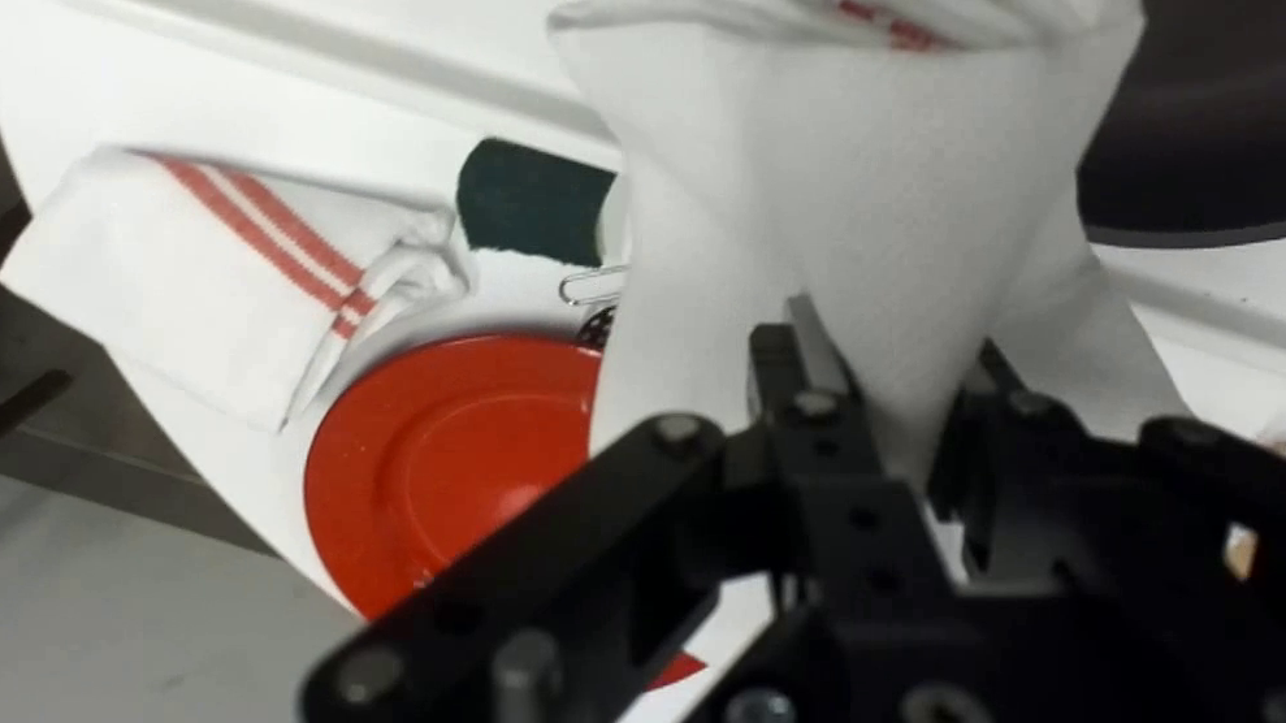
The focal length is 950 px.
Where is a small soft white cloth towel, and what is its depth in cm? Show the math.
Position in the image: (230, 272)
Opposite edges: (11, 253), (382, 324)
Apparent size = √((382 - 11)² + (324 - 253)²) = 378 px
True size ≈ 17.7 cm
Depth = focal length × true size / apparent size = 950 × 17.7 / 378 = 44.5 cm
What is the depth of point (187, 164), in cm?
43.2
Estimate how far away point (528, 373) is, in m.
0.46
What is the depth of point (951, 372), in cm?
14.0
